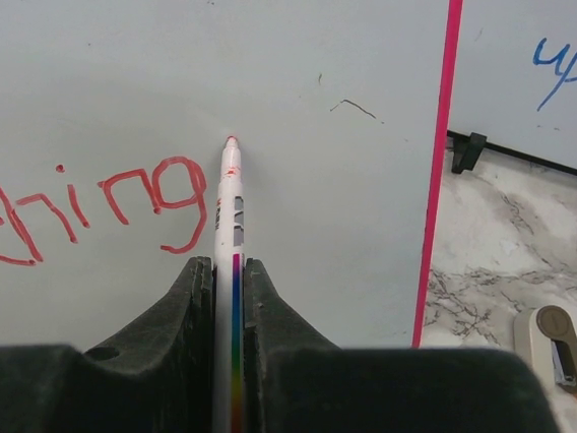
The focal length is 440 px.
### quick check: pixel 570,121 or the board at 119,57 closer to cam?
board at 119,57

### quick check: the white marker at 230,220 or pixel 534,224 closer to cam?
white marker at 230,220

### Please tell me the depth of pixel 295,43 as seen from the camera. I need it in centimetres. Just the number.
17.2

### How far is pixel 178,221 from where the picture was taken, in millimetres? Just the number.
206

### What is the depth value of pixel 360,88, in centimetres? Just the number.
19.1

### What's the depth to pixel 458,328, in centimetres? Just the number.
37.1

